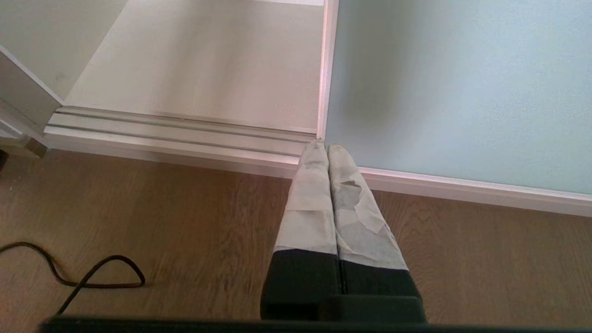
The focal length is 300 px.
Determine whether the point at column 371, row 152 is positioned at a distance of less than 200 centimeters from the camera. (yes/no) yes
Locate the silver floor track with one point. column 175, row 134
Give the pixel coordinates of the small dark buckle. not in frame
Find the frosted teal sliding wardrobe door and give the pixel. column 462, row 87
